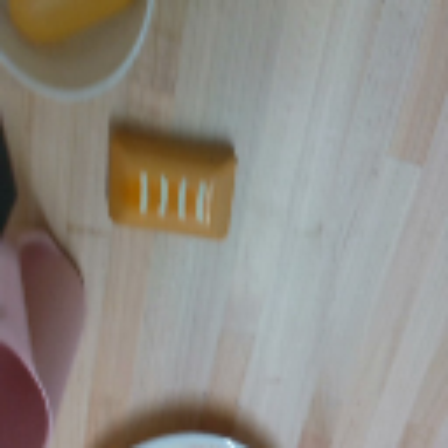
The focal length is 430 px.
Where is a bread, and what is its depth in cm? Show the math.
Pixel: (173, 180)
Opposite edges: (110, 173), (232, 191)
Apparent size = √((232 − 110)² + (191 − 173)²) = 123 px
Physical size ≈ 8.9 cm
Distance from the camera = focal length × physical size / apparent size = 430 × 8.9 / 123 = 31.1 cm
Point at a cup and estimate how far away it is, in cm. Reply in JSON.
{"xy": [43, 341], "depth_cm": 27.8}
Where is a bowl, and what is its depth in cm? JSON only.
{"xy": [71, 57], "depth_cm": 29.4}
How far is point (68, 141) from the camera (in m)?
0.322
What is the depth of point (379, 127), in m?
0.321
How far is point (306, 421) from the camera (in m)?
0.397
